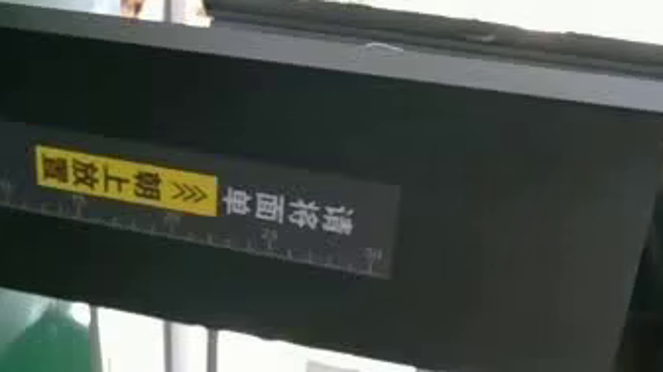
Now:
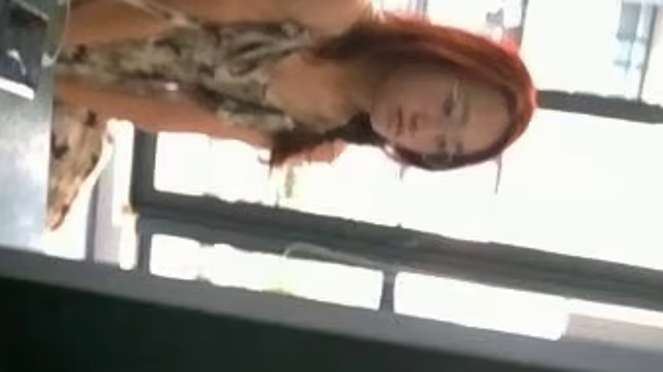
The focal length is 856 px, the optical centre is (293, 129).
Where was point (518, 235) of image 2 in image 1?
[599, 27]
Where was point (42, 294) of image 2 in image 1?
[126, 54]
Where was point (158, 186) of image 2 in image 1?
out of view
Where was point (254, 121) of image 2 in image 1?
out of view
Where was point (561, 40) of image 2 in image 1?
out of view
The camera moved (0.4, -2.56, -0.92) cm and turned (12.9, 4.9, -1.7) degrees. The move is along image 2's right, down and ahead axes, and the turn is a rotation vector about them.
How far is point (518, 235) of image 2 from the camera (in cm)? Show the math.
Match in image 1: (599, 27)
Lens distortion: small
With the camera's turn undone = (599, 27) rotated by (-12.9, -4.9, 1.7) degrees = (518, 229)
Shift in y = 229 - 235 = -6 px, too small to triangulate
Estimated depth ≈ 324.8 cm
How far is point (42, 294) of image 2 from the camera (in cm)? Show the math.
Match in image 1: (126, 54)
Lens distortion: small
With the camera's turn undone = (126, 54) rotated by (-12.9, -4.9, 1.7) degrees = (47, 242)
Shift in y = 242 - 294 = -52 px
Pixels from centre = 242 - 129 = 113 px
Depth = (focal length × move down - pixels from centre × move ahead) / shift = (856 × (-2.56) - 113 × (-0.92)) / (-52) = (-2191.36 - (-103.96)) / (-52) = -2087.4 / (-52) = 40.1 cm
